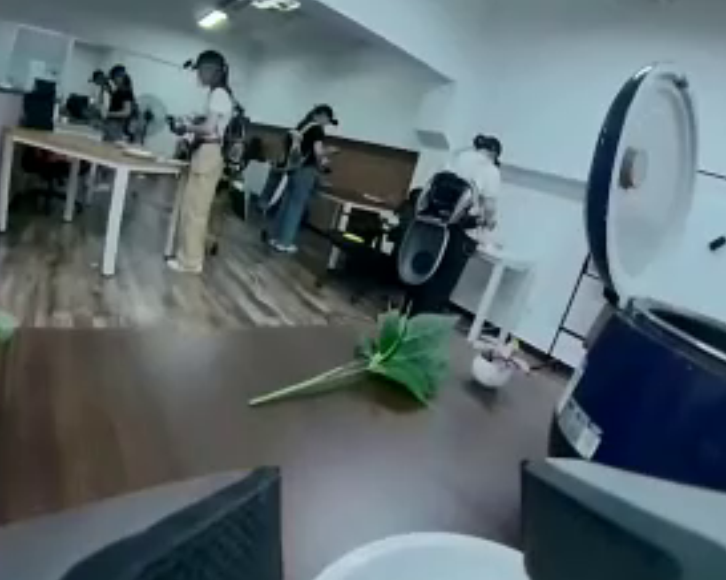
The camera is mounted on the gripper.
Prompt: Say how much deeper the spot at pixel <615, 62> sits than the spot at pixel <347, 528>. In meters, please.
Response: 2.03m.

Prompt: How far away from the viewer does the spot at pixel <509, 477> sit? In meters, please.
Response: 0.41m.

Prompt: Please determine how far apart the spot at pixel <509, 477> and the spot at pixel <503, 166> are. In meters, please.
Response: 3.21m.

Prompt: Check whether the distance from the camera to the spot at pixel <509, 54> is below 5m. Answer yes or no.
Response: Yes.

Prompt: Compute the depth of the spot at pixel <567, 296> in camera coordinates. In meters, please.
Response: 2.81m.

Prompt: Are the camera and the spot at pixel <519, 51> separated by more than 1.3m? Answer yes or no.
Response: Yes.

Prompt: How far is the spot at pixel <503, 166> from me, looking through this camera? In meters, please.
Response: 3.18m.

